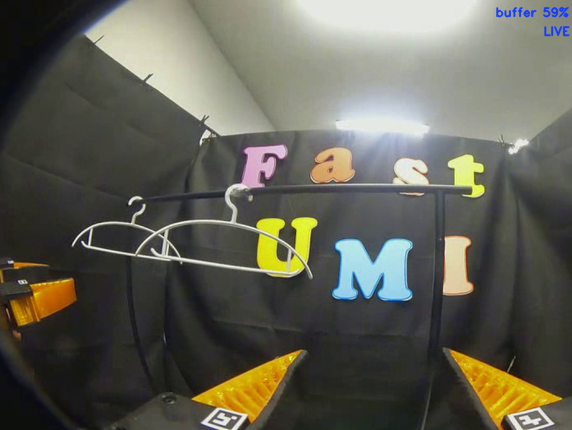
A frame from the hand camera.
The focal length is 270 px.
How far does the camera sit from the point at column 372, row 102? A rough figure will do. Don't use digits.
two hundred fifty-seven centimetres
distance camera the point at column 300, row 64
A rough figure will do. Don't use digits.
two hundred twenty-seven centimetres
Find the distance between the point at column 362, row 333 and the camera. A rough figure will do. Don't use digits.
ninety-three centimetres
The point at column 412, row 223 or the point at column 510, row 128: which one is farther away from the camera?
the point at column 510, row 128
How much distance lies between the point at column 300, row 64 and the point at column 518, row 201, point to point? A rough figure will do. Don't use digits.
two hundred thirty-nine centimetres
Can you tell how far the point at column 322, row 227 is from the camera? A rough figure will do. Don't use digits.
one hundred nineteen centimetres
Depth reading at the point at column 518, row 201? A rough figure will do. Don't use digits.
eighty-four centimetres
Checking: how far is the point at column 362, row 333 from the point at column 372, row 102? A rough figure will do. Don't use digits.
two hundred sixty-four centimetres
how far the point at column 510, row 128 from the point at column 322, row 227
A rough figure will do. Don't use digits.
two hundred seventy-nine centimetres
